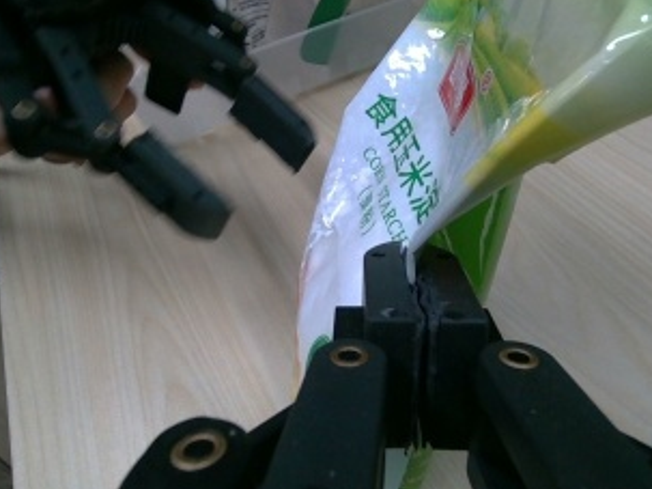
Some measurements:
What is the depth value of the bag near 399,171? Use meters. No need to be exact. Digits only. Answer: 0.12
What is the depth value of the point at 61,65? Use meters. No need to be exact. Digits only. Answer: 0.16
What is the depth value of the point at 65,229? Use meters. No need to be exact. Digits only. Answer: 0.30
What is the depth value of the point at 545,250? Use meters. No need to be exact. Digits only. Answer: 0.23
